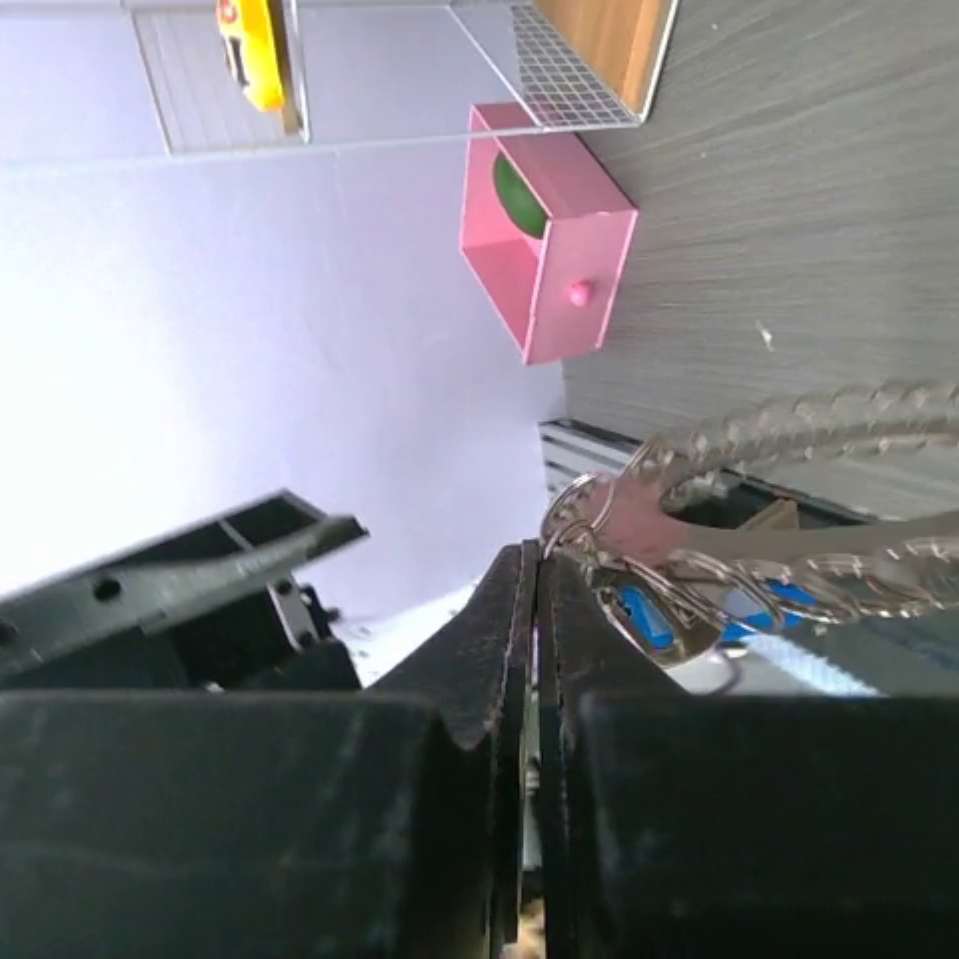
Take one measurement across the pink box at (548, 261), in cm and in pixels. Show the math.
Physical size ≈ 18.3 cm
Opposite edges: (548, 134), (548, 360)
Size in pixels = 360 - 134 = 226 px
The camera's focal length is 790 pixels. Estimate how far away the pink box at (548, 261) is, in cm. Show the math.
Distance = focal length · physical size / size in pixels = 790 · 18.3 / 226 = 64.0 cm
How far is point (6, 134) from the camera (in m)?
0.608
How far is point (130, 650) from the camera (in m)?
0.244
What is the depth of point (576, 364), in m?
0.762
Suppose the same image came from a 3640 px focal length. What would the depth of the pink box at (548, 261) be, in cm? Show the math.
Distance = focal length · physical size / size in pixels = 3640 · 18.3 / 226 = 294.7 cm
